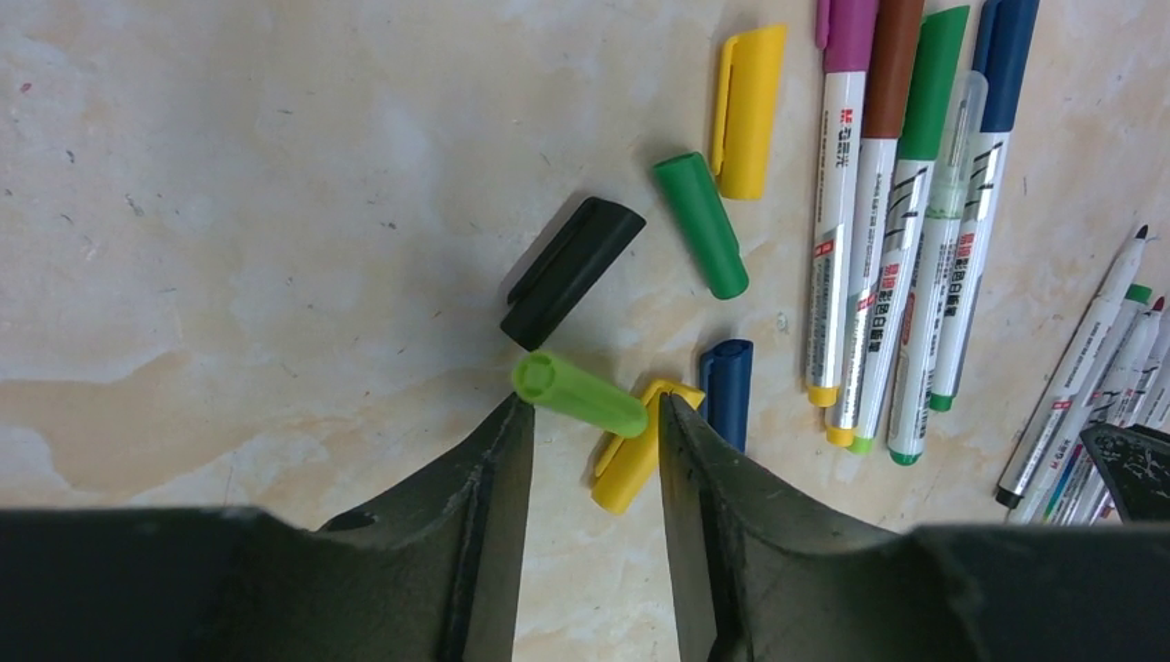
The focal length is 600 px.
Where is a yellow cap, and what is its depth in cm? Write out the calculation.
Location: (754, 48)
Edge pixels: (716, 106), (774, 114)
Size in the image = sqrt((774 - 716)^2 + (114 - 106)^2) = 59 px
Actual size ≈ 1.4 cm
Depth = focal length * actual size / size in the image = 600 * 1.4 / 59 = 14.2 cm
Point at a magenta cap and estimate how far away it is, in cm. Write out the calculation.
Location: (854, 44)
Edge pixels: (816, 36), (872, 36)
Size in the image = 872 - 816 = 56 px
Actual size ≈ 1.4 cm
Depth = focal length * actual size / size in the image = 600 * 1.4 / 56 = 15.0 cm
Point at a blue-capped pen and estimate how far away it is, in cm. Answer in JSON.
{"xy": [725, 364], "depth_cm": 16.8}
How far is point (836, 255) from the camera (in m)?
0.173
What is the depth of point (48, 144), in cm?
10.0
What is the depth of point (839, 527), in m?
0.069
